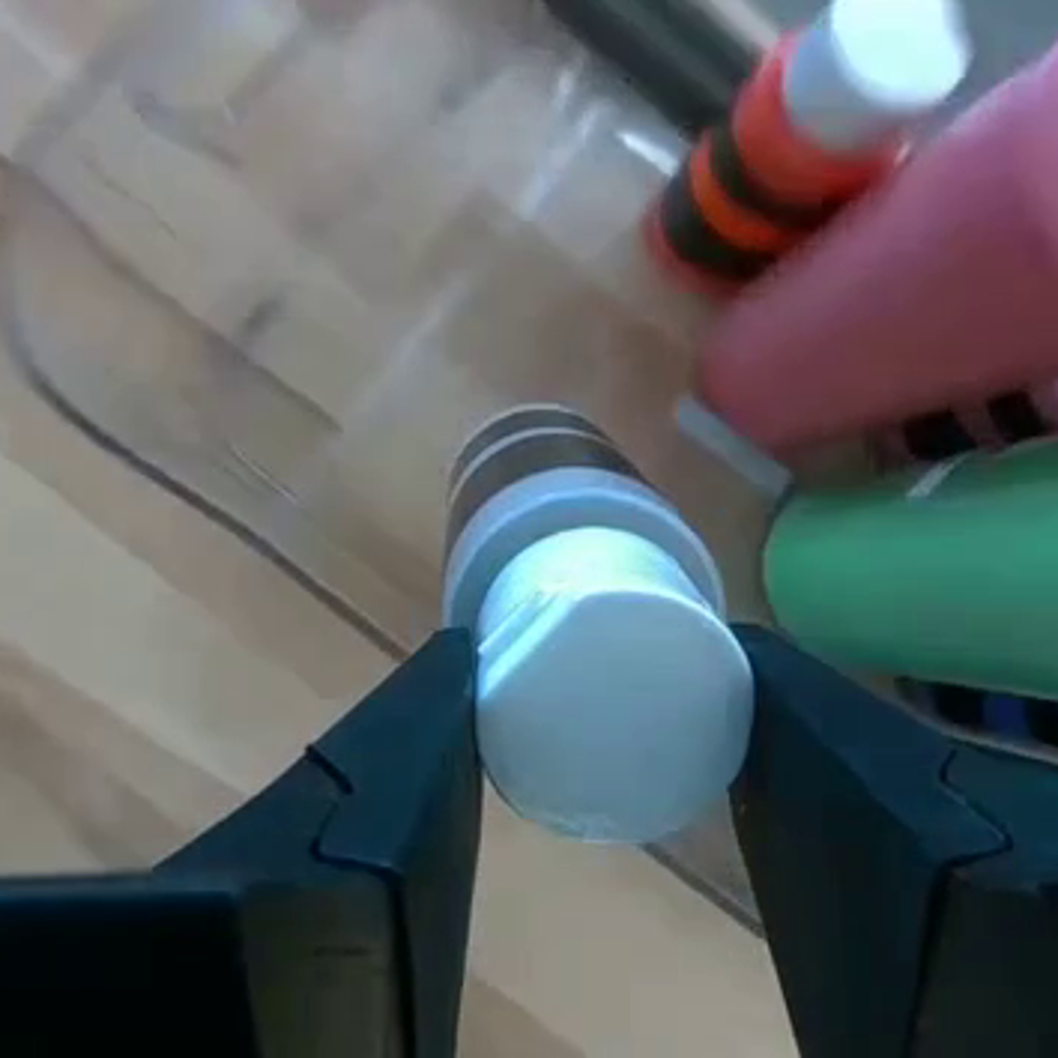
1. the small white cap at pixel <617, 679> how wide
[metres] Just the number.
0.026
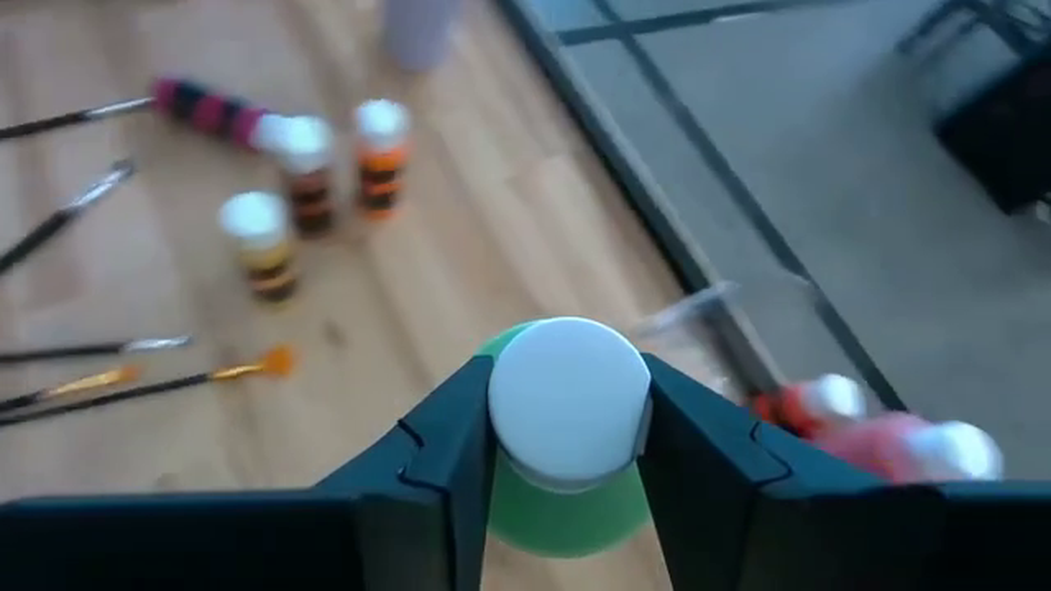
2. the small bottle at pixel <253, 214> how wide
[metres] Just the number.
0.031
